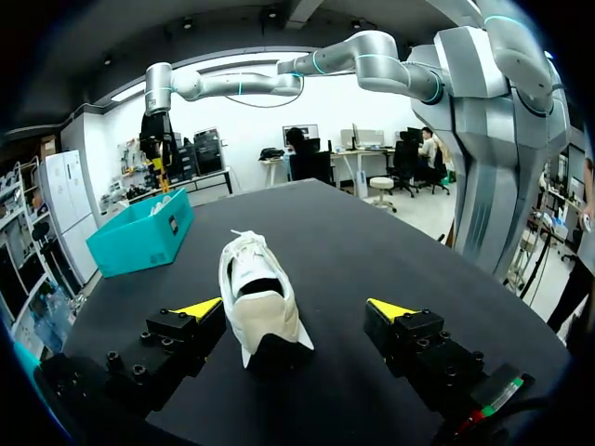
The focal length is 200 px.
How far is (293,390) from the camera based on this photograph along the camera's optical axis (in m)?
0.171

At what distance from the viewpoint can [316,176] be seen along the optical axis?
6.934 feet

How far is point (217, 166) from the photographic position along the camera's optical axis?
2.517 meters

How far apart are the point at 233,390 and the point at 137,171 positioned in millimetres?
3570

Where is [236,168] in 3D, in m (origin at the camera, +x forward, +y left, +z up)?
(2.979, 0.958, 0.959)

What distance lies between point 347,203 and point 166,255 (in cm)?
60.9

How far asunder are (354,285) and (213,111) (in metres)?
3.225

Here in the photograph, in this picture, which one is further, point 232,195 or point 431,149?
point 431,149

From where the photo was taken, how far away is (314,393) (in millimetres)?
165

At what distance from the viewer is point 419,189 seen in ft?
10.569

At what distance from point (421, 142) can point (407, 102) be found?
3.782 feet

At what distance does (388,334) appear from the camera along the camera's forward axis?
7.5cm

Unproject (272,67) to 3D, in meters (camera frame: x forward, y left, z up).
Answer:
(2.454, 0.384, 2.681)

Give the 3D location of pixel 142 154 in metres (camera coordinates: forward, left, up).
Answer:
(2.351, 2.535, 1.214)

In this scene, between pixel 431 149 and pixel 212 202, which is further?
pixel 431 149

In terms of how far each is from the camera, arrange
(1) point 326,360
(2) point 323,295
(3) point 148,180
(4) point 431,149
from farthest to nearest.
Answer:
1. (4) point 431,149
2. (3) point 148,180
3. (2) point 323,295
4. (1) point 326,360

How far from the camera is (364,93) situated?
9.844 feet

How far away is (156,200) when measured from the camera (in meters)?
0.682

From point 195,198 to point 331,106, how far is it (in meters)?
2.850

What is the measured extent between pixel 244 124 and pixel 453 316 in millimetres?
3268

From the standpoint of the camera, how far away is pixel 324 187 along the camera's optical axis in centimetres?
93.8

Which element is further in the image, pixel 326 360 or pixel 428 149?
pixel 428 149

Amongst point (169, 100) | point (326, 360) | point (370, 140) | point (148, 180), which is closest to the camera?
point (326, 360)
